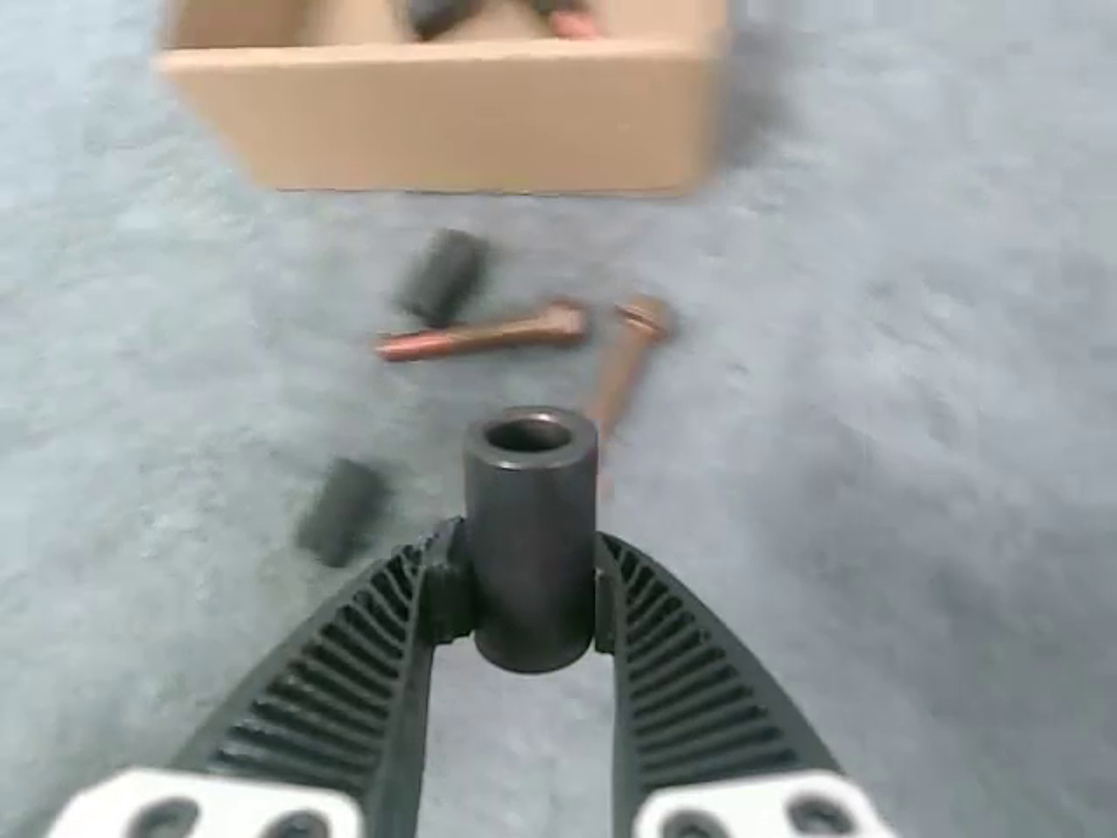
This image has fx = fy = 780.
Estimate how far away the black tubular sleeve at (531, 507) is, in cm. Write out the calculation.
Real size: about 4.2 cm
Edge pixels: (531, 407), (531, 673)
Apparent size = 673 - 407 = 266 px
Distance from the camera = focal length * real size / apparent size = 780 * 4.2 / 266 = 12.3 cm
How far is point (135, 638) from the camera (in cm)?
26.3
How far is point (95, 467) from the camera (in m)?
0.291
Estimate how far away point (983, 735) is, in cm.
21.6
